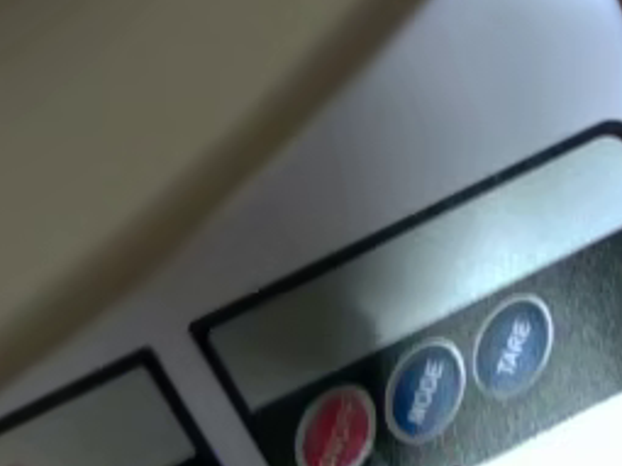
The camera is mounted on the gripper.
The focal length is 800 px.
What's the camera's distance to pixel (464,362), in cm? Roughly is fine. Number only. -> 11
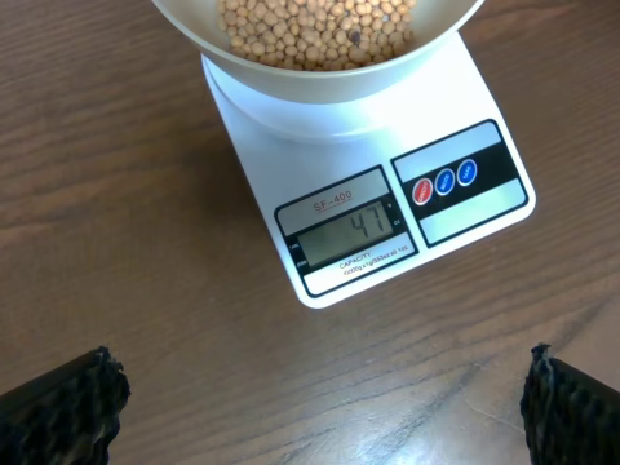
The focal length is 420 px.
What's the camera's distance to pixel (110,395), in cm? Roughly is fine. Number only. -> 9
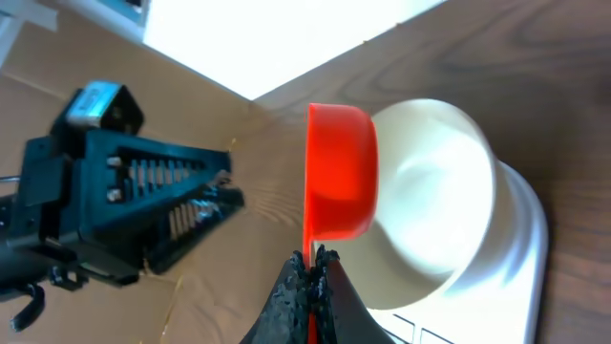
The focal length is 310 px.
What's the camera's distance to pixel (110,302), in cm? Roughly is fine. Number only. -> 83
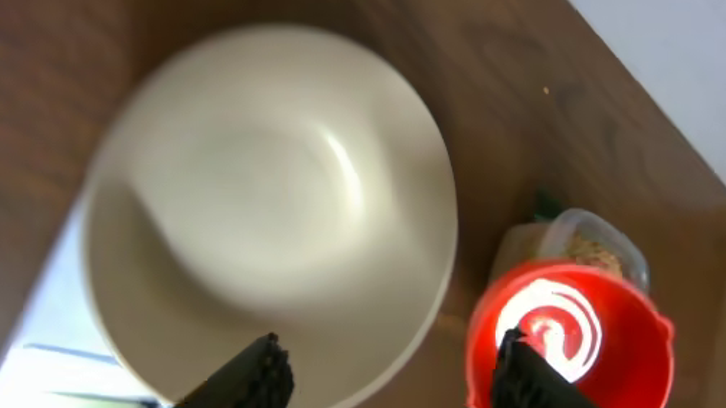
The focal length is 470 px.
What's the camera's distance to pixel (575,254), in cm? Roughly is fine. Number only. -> 39
